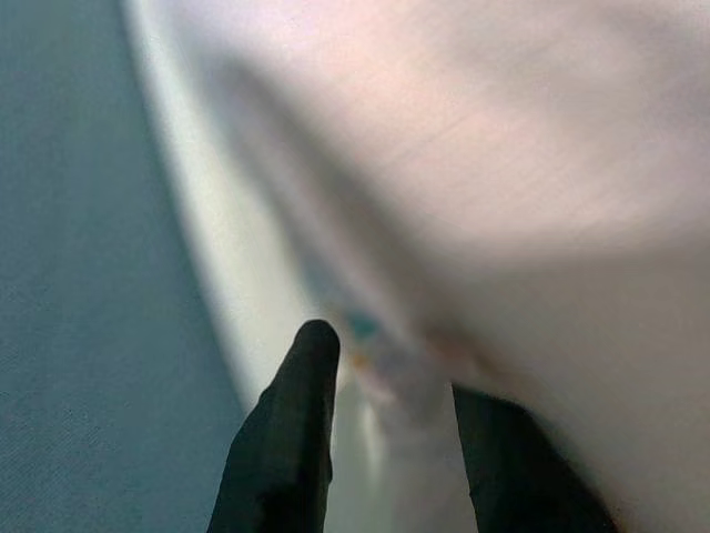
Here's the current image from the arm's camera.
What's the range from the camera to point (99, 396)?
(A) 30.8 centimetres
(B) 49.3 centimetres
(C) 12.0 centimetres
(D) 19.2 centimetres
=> D
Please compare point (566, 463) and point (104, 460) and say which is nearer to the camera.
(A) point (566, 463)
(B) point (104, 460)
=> A
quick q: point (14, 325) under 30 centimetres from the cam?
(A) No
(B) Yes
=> B
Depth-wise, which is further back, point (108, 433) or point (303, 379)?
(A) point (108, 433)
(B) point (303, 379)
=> A
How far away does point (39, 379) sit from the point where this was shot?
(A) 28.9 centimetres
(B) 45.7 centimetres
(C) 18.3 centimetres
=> C
